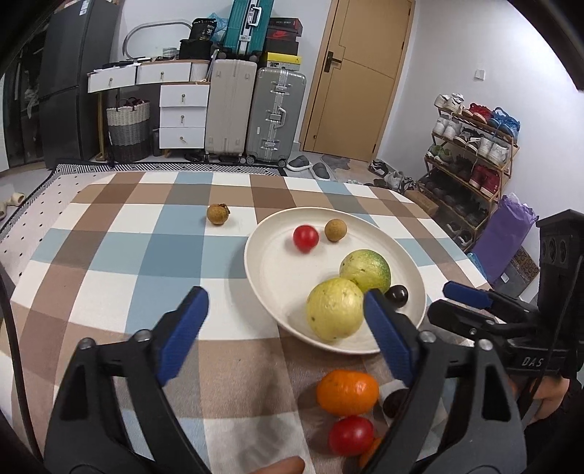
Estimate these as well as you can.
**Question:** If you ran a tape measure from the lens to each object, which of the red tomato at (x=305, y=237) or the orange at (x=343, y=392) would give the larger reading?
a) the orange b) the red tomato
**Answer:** b) the red tomato

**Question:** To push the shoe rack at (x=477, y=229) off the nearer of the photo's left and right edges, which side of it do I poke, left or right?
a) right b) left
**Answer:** b) left

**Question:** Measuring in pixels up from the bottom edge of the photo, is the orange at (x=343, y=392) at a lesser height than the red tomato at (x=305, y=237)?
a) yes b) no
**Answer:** a) yes

